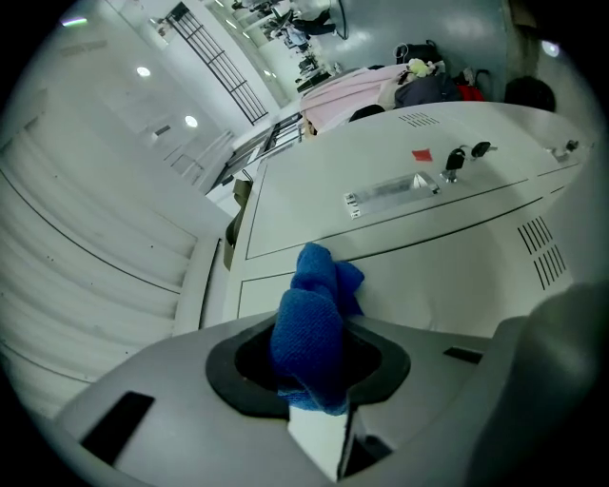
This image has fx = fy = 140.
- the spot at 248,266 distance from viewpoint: 18.4 cm
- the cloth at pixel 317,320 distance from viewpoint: 6.1 cm
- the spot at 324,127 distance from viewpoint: 70.6 cm
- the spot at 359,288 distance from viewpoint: 11.4 cm
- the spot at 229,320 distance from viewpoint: 15.5 cm
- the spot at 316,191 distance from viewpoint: 19.8 cm
